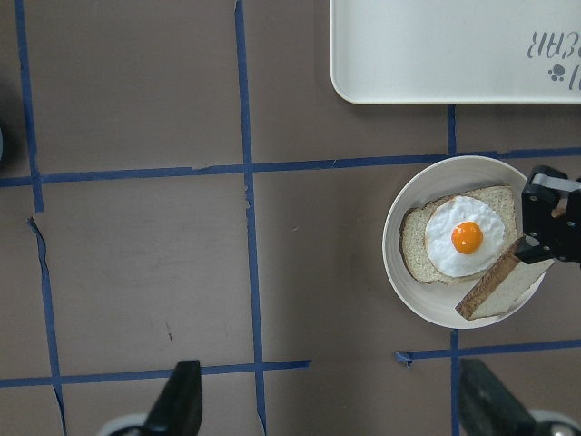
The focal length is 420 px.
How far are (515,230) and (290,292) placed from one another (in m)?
0.272

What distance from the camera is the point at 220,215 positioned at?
0.491 metres

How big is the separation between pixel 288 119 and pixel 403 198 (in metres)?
0.159

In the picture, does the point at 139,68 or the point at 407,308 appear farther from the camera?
the point at 407,308

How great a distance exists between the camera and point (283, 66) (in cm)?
47.9

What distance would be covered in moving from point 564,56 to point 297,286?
0.414 m

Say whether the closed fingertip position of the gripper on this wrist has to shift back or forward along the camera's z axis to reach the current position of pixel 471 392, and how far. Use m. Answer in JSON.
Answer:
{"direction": "back", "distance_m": 0.026}

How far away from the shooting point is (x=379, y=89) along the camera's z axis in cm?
48.3

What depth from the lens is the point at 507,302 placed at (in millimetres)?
427

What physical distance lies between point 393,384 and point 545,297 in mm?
215

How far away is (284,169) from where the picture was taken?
0.489 m

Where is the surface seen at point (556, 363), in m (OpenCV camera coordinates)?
(0.331, 0.180, 0.525)

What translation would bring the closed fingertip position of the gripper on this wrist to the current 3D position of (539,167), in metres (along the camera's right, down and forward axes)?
(0.169, -0.096, 0.148)

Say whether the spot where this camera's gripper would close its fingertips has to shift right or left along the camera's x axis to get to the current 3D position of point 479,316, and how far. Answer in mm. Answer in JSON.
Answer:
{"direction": "right", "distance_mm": 183}

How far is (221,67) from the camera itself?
0.476 meters

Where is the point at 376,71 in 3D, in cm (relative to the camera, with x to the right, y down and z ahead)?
(9.5, -17.0, 48.1)

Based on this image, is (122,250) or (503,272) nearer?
(503,272)

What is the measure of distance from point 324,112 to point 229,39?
134mm

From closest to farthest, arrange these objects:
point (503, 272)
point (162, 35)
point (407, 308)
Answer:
point (503, 272)
point (162, 35)
point (407, 308)

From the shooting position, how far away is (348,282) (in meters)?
0.504

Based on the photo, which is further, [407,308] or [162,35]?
[407,308]

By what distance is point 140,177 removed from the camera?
1.584 ft

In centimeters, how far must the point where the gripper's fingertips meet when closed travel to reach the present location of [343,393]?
39.2

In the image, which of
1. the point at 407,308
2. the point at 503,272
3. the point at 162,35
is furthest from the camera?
the point at 407,308

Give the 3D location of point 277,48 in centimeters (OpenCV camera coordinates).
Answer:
(-1.8, -19.4, 47.7)

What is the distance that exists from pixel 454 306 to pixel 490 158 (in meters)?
0.178

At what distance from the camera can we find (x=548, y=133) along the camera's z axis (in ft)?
1.639
